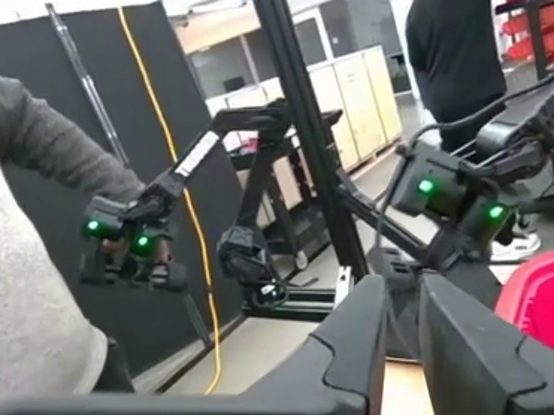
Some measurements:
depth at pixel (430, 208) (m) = 0.49
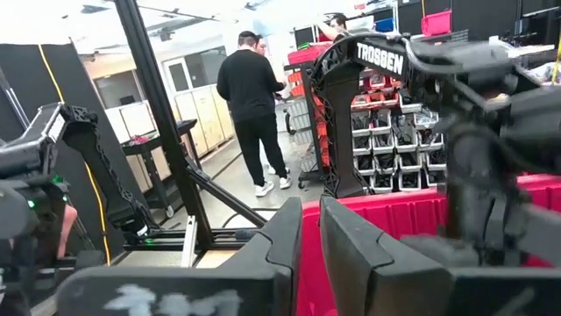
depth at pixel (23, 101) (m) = 1.86
